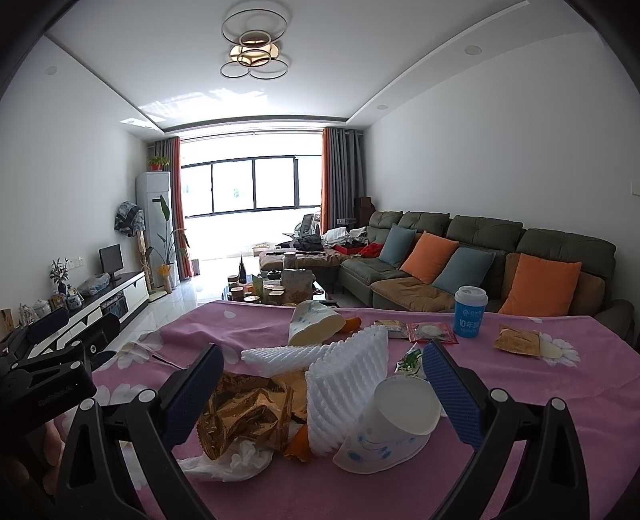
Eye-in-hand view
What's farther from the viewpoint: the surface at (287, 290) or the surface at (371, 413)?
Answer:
surface at (287, 290)
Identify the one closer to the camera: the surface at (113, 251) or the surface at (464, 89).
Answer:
surface at (464, 89)
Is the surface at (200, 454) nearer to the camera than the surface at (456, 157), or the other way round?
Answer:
surface at (200, 454)
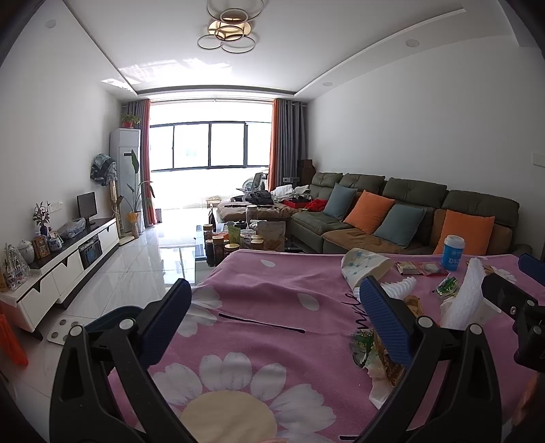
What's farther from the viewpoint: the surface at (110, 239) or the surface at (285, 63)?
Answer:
surface at (285, 63)
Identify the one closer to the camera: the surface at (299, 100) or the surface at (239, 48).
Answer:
surface at (239, 48)
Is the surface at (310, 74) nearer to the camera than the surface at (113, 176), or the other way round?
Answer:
surface at (113, 176)
